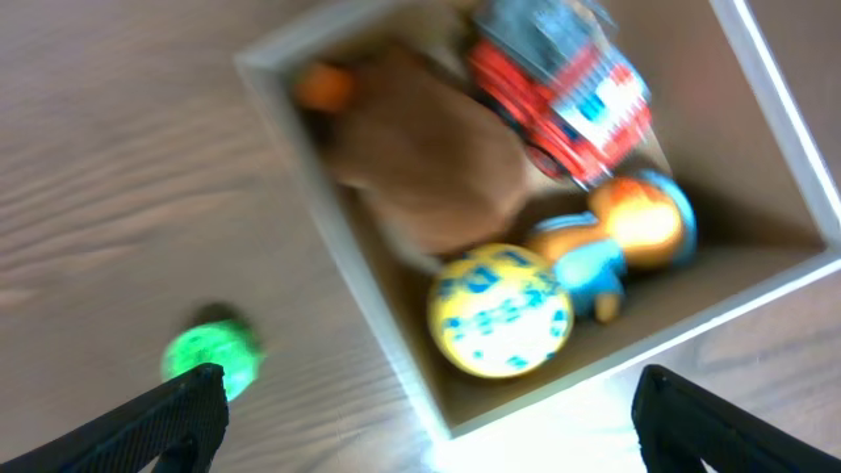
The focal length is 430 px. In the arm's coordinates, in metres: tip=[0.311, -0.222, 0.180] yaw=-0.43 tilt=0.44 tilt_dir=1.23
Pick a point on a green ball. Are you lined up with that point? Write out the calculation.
Green ball: pixel (217, 342)
Going straight down, the gripper lands at: (430, 305)
Gap right in the image ~ -0.133 m
Gap up in the image ~ -0.036 m
Image right, in the arm's axes = (cos(yaw), sin(yaw)) = (cos(-0.43), sin(-0.43)) = (0.909, -0.417)
Image up, in the arm's axes = (-sin(yaw), cos(yaw)) = (0.417, 0.909)
Move = gap right * image right + gap up * image up = -0.133 * (0.909, -0.417) + (-0.036) * (0.417, 0.909) = (-0.136, 0.023) m
Target = tip + move = (0.311, -0.222) + (-0.136, 0.023) = (0.175, -0.199) m
Distance to move = sqrt((-0.136)**2 + 0.023**2) = 0.138 m
Lined up (within 0.02 m)? 0.138 >= 0.02, so no
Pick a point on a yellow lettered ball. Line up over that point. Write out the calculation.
Yellow lettered ball: pixel (501, 309)
Going straight down, the gripper lands at: (430, 305)
Gap right in the image ~ 0.031 m
Gap up in the image ~ 0.002 m
Image right, in the arm's axes = (cos(yaw), sin(yaw)) = (cos(-0.43), sin(-0.43)) = (0.909, -0.417)
Image up, in the arm's axes = (-sin(yaw), cos(yaw)) = (0.417, 0.909)
Move = gap right * image right + gap up * image up = 0.031 * (0.909, -0.417) + 0.002 * (0.417, 0.909) = (0.029, -0.011) m
Target = tip + move = (0.311, -0.222) + (0.029, -0.011) = (0.340, -0.233) m
Distance to move = sqrt(0.029**2 + (-0.011)**2) = 0.031 m
Lined up to begin with (within 0.02 m)? 0.031 >= 0.02, so no
